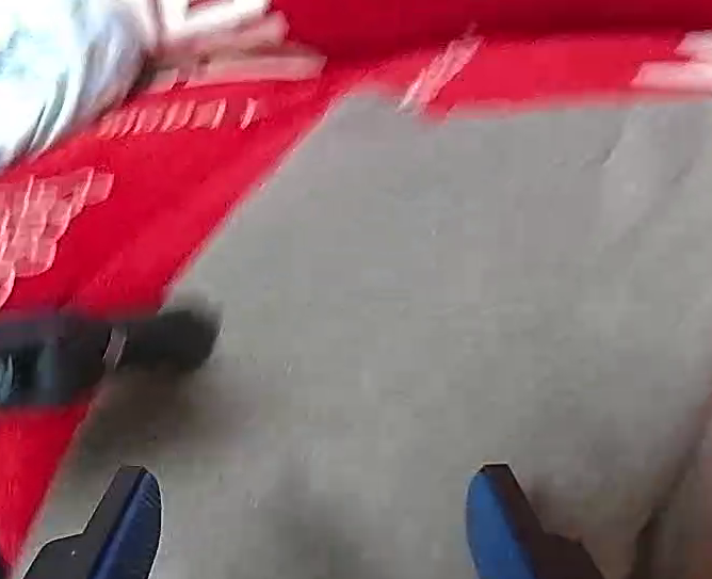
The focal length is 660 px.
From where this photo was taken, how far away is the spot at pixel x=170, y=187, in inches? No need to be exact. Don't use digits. Twenty inches.
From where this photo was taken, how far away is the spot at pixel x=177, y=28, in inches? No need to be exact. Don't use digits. Twenty-seven inches.
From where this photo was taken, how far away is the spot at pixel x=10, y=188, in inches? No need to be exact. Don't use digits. Twenty-three inches.
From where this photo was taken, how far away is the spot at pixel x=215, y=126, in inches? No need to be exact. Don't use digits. Twenty-three inches.
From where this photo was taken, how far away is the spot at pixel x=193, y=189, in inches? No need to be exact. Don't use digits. Nineteen inches.
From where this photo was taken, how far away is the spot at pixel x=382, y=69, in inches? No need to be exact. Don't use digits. Twenty-two inches.
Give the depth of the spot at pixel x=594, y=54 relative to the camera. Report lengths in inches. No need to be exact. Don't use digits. Eighteen inches.
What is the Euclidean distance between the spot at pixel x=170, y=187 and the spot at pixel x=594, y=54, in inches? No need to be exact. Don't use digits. Fourteen inches.
